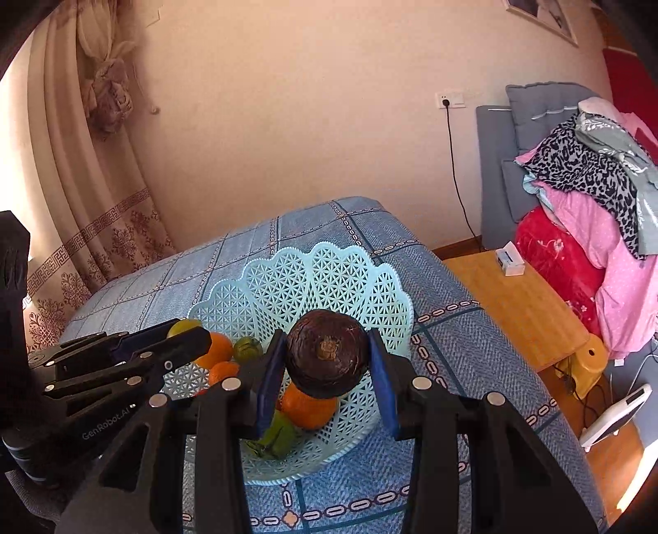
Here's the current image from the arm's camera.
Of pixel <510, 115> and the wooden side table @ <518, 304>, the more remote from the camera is pixel <510, 115>.
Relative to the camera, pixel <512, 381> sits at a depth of 140 mm.
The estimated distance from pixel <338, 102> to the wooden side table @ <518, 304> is 1087 mm.
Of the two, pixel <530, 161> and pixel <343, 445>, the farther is pixel <530, 161>.
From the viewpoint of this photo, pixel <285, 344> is 114 mm away.
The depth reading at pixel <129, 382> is 75 mm.
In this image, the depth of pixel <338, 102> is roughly 938 mm.
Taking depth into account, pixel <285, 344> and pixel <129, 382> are 76 mm apart.
